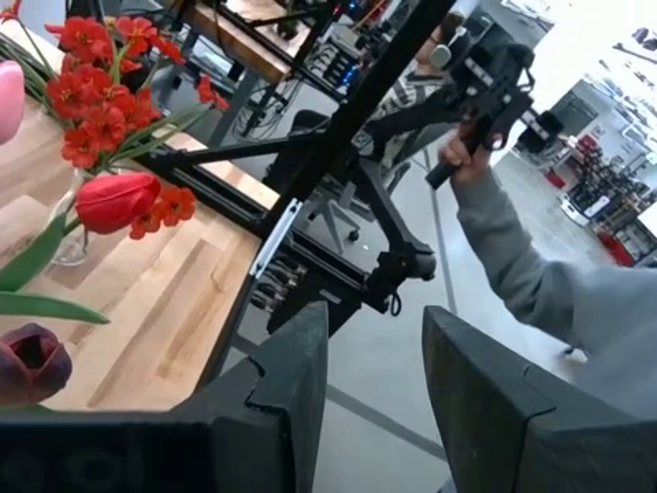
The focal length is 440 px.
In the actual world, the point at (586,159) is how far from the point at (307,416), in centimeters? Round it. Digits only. 596
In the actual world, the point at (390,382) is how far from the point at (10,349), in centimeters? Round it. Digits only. 207
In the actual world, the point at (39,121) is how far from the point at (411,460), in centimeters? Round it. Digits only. 175
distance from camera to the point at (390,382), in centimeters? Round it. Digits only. 210
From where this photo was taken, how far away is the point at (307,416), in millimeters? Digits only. 80
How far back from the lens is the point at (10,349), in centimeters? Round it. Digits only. 17
